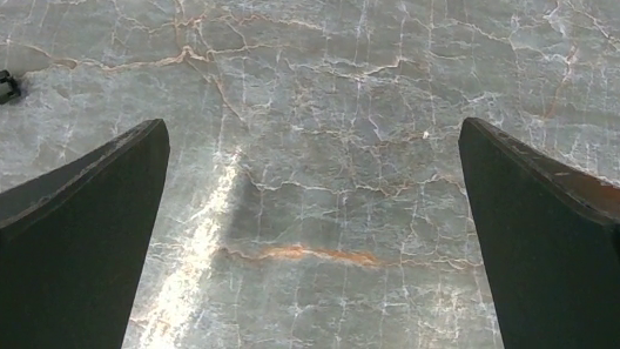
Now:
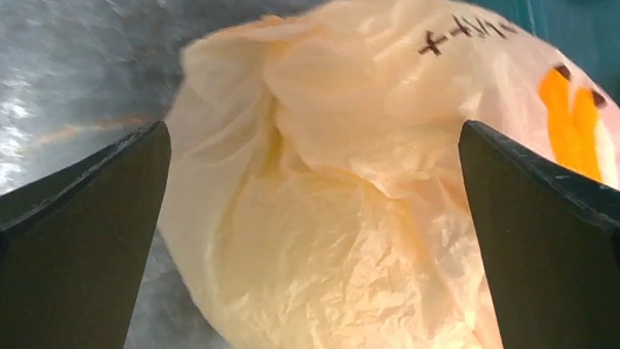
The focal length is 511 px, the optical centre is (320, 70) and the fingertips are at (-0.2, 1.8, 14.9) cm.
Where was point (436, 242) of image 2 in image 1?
out of view
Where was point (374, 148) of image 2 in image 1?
out of view
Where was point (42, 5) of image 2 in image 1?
[308, 112]
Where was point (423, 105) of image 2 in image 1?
out of view
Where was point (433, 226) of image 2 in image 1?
out of view
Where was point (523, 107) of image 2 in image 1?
out of view
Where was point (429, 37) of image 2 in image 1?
out of view
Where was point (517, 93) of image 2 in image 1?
out of view
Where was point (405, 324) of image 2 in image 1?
out of view
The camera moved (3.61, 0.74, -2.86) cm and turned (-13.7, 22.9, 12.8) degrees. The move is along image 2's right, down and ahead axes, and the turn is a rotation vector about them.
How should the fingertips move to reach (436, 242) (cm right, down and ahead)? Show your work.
In image 1: out of view, so can't triangulate
Estimated depth ≈ 16.0 cm
Right of the camera = (x − centre x) × depth ÷ focal length = (436 − 320) × 16.0 ÷ 511 = 3.6 cm
Down from the camera = (y − centre y) × depth ÷ focal length = (242 − 70) × 16.0 ÷ 511 = 5.4 cm
Offset = (right, down, depth) − fingertips = (3.6, 5.4, 16.0) − (-0.2, 1.8, 14.9) = (3.8, 3.6, 1.1) cm
Would closing now pinch that exact spot? no
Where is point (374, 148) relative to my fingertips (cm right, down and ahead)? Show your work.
In image 1: out of view, so can't triangulate
Estimated depth ≈ 16.2 cm
Right of the camera = (x − centre x) × depth ÷ focal length = (374 − 320) × 16.2 ÷ 511 = 1.7 cm
Down from the camera = (y − centre y) × depth ÷ focal length = (148 − 70) × 16.2 ÷ 511 = 2.5 cm
Offset = (right, down, depth) − fingertips = (1.7, 2.5, 16.2) − (-0.2, 1.8, 14.9) = (1.9, 0.7, 1.3) cm
Would closing now pinch that exact spot? maybe
